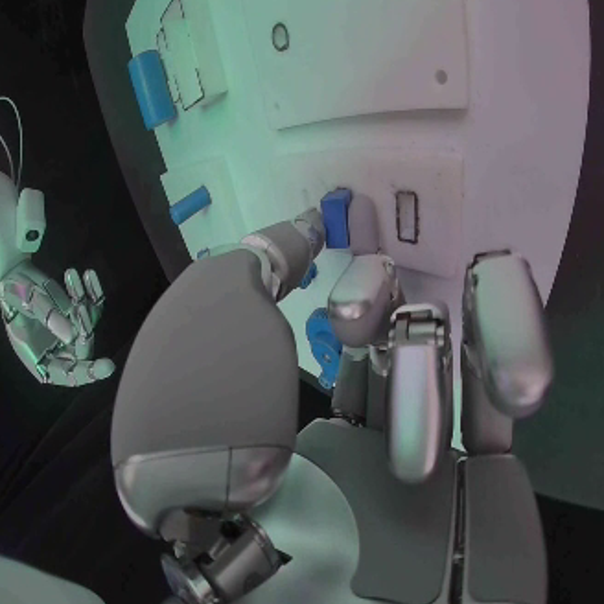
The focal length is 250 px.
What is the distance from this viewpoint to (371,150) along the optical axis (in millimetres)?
109

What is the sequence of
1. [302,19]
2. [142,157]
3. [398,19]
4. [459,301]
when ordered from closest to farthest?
[398,19], [302,19], [459,301], [142,157]

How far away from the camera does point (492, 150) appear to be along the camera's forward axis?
76 millimetres

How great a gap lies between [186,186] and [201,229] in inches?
1.49

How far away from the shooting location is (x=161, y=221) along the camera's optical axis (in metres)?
0.346

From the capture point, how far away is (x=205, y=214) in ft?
0.744

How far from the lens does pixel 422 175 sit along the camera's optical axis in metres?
0.098

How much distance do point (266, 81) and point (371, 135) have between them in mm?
67

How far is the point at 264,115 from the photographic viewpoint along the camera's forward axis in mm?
141

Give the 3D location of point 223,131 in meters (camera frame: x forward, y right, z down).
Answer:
(0.170, -0.062, -0.102)

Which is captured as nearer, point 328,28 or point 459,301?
point 328,28

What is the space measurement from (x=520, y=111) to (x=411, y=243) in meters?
0.072

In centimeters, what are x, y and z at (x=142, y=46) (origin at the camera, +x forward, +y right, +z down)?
(17.8, -17.1, -20.4)

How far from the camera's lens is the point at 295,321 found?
24.3 centimetres

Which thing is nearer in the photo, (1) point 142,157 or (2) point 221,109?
(2) point 221,109

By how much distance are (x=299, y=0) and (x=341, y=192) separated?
8.3cm

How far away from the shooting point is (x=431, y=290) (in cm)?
13.0

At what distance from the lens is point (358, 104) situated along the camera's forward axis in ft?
0.321

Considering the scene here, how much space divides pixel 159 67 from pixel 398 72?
0.212 m

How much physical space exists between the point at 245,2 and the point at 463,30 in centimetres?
11.6

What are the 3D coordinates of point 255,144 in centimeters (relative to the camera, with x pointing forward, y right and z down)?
(15.8, -3.3, -8.5)

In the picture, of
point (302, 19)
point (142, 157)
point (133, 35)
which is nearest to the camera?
point (302, 19)

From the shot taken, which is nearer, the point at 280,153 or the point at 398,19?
the point at 398,19
